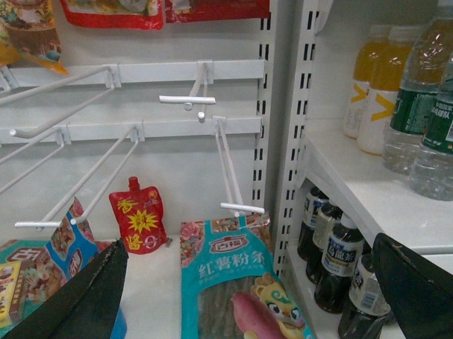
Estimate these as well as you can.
Q: What distance is the teal noodle packet at (239, 313) from the robot's fingertips?
Options: 89 mm | 390 mm | 186 mm
A: 390 mm
